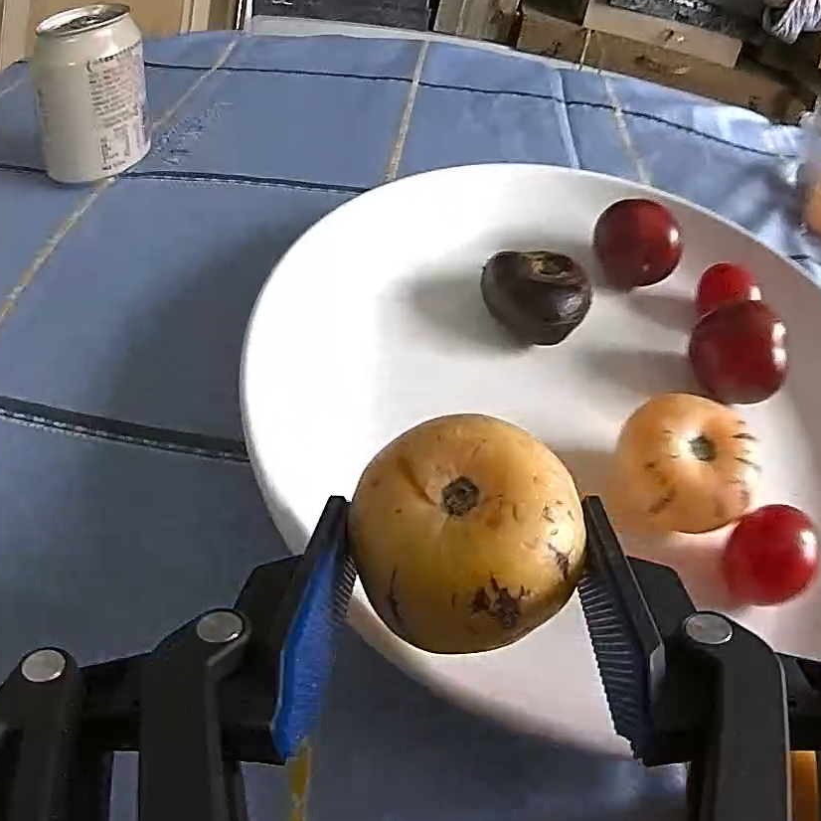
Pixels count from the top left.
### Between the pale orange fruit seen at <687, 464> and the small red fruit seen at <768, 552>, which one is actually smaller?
the small red fruit

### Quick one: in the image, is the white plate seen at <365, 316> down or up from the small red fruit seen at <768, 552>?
up

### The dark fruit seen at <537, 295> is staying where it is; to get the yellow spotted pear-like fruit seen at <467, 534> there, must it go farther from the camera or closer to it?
farther

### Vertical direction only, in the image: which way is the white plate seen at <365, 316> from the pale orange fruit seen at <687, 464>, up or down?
up

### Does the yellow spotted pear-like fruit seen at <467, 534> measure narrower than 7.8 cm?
yes

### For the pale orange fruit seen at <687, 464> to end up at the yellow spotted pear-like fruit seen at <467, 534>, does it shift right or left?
left

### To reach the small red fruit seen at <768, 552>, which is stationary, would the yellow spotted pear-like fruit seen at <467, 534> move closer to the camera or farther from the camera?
farther

